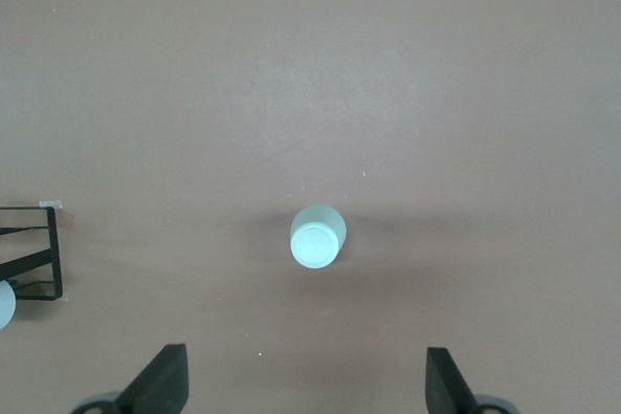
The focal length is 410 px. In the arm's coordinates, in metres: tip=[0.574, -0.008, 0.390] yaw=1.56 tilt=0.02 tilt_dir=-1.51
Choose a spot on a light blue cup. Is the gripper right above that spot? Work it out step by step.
Light blue cup: pixel (317, 227)
Going straight down, the gripper lands at: (330, 228)
Offset right in the image ~ -0.015 m
Offset up in the image ~ 0.002 m
Image right, in the arm's axes = (cos(yaw), sin(yaw)) = (cos(1.56), sin(1.56)) = (0.011, 1.000)
Image up, in the arm's axes = (-sin(yaw), cos(yaw)) = (-1.000, 0.011)
Move = offset right * image right + offset up * image up = -0.015 * (0.011, 1.000) + 0.002 * (-1.000, 0.011) = (-0.002, -0.015) m
New position = tip + move = (0.574, -0.008) + (-0.002, -0.015) = (0.572, -0.023) m
Length of the move = sqrt((-0.002)**2 + (-0.015)**2) = 0.015 m
Lined up (within 0.02 m)? 0.015 < 0.02, so yes
